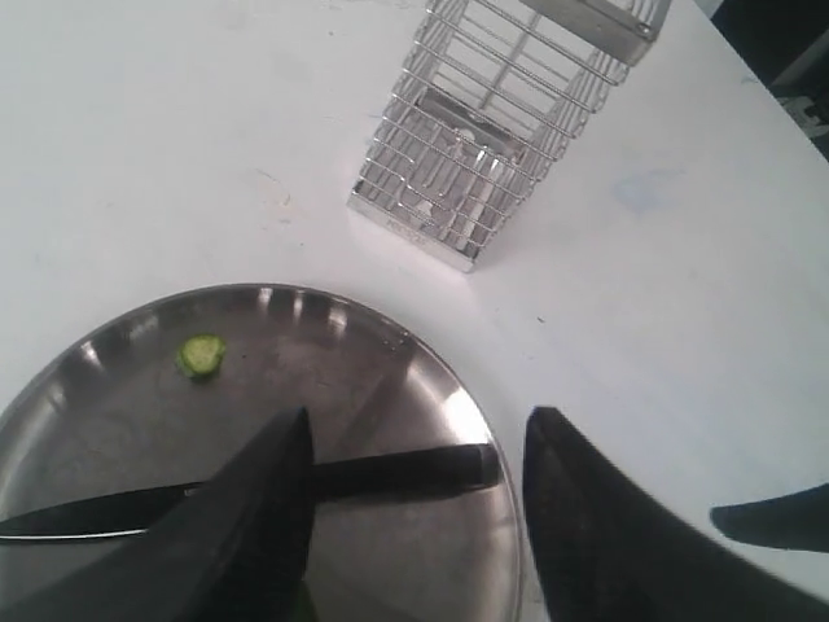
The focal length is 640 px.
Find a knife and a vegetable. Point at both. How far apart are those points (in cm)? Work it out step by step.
Knife: pixel (442, 472), depth ≈ 33.2 cm
Vegetable: pixel (200, 357), depth ≈ 32.4 cm
Gap across the image ≈ 13.7 cm
Depth gap = 33.2 - 32.4 = 0.8 cm
Distance = sqrt(gap across the image^2 + depth gap^2) = sqrt(13.7^2 + 0.8^2) = 13.7 cm
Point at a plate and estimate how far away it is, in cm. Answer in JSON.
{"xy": [110, 420], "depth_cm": 30.1}
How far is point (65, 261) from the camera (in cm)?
33.9
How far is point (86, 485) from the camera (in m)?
0.284
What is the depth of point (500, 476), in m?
0.340
